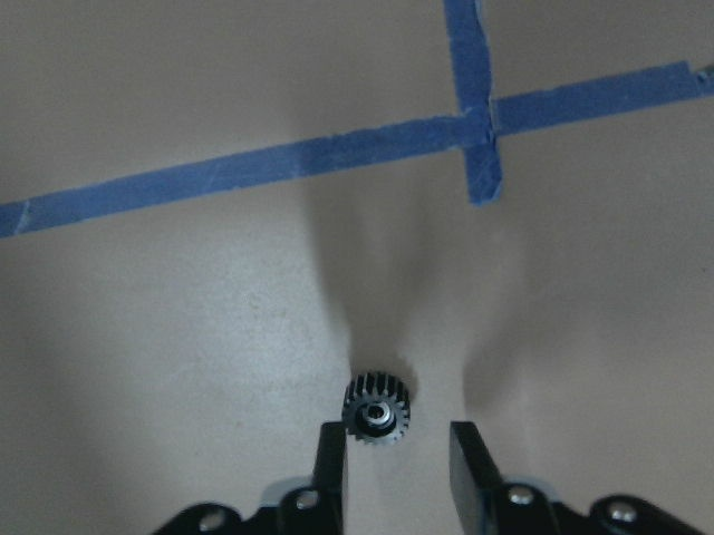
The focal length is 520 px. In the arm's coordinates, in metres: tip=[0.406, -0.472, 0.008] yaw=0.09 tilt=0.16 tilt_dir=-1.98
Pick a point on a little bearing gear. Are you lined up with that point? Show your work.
Little bearing gear: pixel (375, 406)
Where the gripper would land: (397, 443)
Offset right in the picture ≈ -0.007 m
Offset up in the picture ≈ 0.013 m
Picture right, in the arm's axes = (cos(yaw), sin(yaw)) = (cos(0.09), sin(0.09)) = (0.996, 0.090)
Picture up, in the arm's axes = (-sin(yaw), cos(yaw)) = (-0.090, 0.996)
Move = offset right × picture right + offset up × picture up = -0.007 × (0.996, 0.090) + 0.013 × (-0.090, 0.996) = (-0.008, 0.012) m
Target = tip + move = (0.406, -0.472) + (-0.008, 0.012) = (0.398, -0.460) m
Distance to move = √((-0.008)² + 0.012²) = 0.014 m
Lined up (within 0.02 m)? 0.014 < 0.02, so yes
